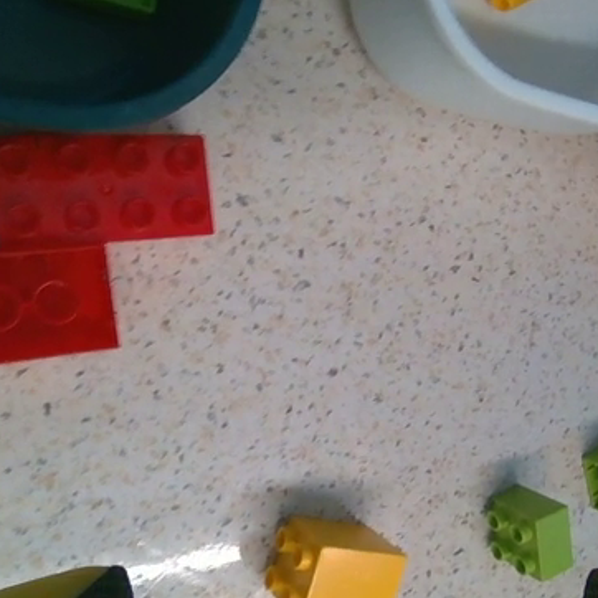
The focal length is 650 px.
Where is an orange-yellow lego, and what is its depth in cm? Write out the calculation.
Pixel: (337, 572)
Edge pixels: (266, 569), (399, 582)
Size in the image = sqrt((399 - 266)**2 + (582 - 569)**2) = 134 px
Actual size ~ 5.1 cm
Depth = focal length * actual size / size in the image = 650 * 5.1 / 134 = 24.7 cm
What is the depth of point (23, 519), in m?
0.211
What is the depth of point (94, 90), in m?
0.197
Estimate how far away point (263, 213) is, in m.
0.234
